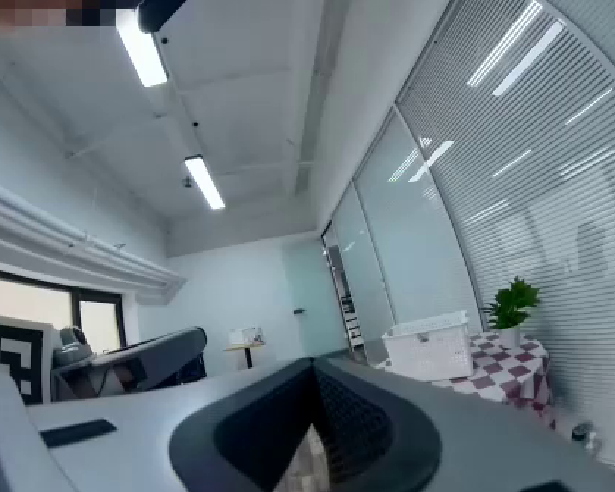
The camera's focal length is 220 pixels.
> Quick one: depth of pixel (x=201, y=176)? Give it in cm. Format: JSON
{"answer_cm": 259.2}
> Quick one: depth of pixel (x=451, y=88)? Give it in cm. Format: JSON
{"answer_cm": 100.1}
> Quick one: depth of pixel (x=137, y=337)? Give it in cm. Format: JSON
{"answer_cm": 278.9}
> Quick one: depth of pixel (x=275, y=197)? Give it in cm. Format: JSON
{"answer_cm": 483.7}
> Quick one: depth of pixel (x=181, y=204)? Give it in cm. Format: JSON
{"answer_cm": 402.5}
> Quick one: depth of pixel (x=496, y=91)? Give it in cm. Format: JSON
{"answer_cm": 74.5}
